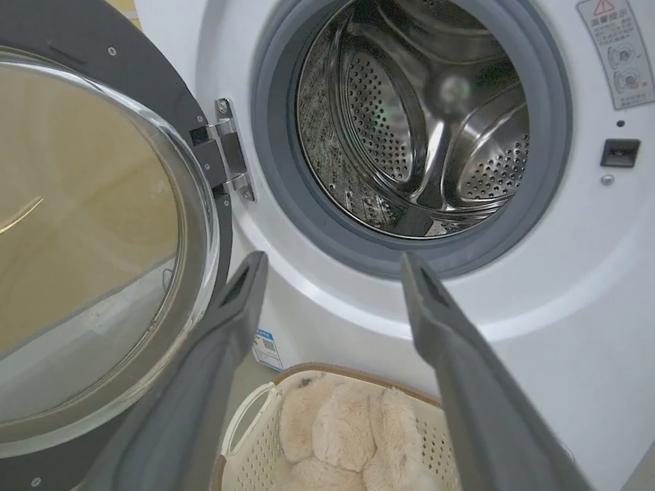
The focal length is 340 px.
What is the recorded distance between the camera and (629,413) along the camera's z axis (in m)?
0.327

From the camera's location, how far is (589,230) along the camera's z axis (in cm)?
28.3

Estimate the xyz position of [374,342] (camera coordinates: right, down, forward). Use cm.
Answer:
(6.7, 13.8, 47.3)

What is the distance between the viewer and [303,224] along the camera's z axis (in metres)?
0.461

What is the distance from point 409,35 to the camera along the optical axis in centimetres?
60.3

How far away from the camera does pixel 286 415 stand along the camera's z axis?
497 mm

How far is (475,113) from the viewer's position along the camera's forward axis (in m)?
0.613

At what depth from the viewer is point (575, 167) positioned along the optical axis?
0.873 ft

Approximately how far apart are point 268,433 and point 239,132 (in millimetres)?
429

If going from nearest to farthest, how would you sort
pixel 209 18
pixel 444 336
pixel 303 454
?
pixel 444 336 < pixel 209 18 < pixel 303 454

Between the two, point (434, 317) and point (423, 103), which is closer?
point (434, 317)

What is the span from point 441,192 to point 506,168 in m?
0.141

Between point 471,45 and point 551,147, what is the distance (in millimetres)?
407

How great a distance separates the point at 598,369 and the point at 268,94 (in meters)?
0.454

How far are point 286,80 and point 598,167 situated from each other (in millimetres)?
322

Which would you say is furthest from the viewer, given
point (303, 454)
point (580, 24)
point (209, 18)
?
point (303, 454)

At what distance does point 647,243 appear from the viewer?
253mm

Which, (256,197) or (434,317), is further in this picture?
(256,197)

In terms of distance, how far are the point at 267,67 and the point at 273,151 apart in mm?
99

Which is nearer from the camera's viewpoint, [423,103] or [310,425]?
[310,425]

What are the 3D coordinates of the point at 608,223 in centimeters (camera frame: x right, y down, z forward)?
(23.4, -1.8, 27.2)

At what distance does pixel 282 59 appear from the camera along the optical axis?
1.180ft

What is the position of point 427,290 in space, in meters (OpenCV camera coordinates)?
(0.028, 0.013, 0.094)
